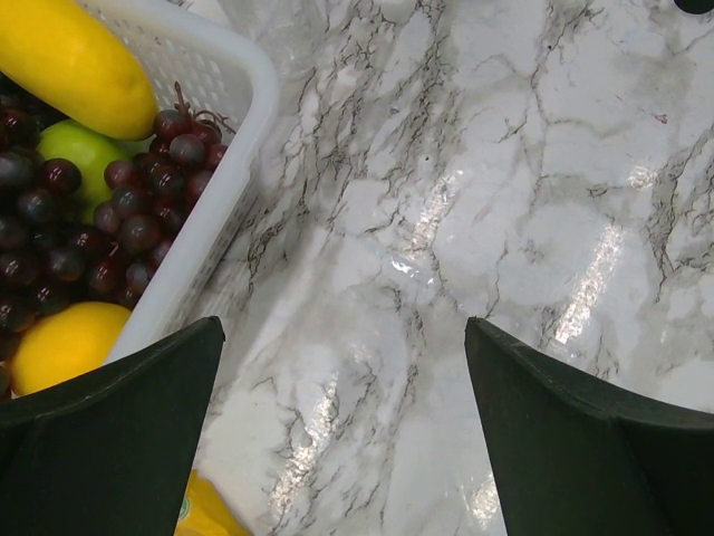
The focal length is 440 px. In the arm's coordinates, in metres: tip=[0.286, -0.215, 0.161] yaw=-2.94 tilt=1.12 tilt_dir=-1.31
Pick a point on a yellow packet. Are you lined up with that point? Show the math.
Yellow packet: pixel (206, 514)
Spot straight below the gripper: (377, 353)
Error right in the image ~ -0.104 m
Error up in the image ~ -0.096 m
Image right, in the arm's axes = (cos(yaw), sin(yaw)) = (cos(-2.94), sin(-2.94)) = (-0.980, -0.200)
Image up, in the arm's axes = (-sin(yaw), cos(yaw)) = (0.200, -0.980)
Move = error right * image right + error up * image up = -0.104 * (-0.980, -0.200) + (-0.096) * (0.200, -0.980) = (0.083, 0.115) m
Target = tip + move = (0.286, -0.215) + (0.083, 0.115) = (0.369, -0.100) m
Distance to move = sqrt(0.083**2 + 0.115**2) = 0.142 m
Lined up (within 0.02 m)? 0.142 >= 0.02, so no
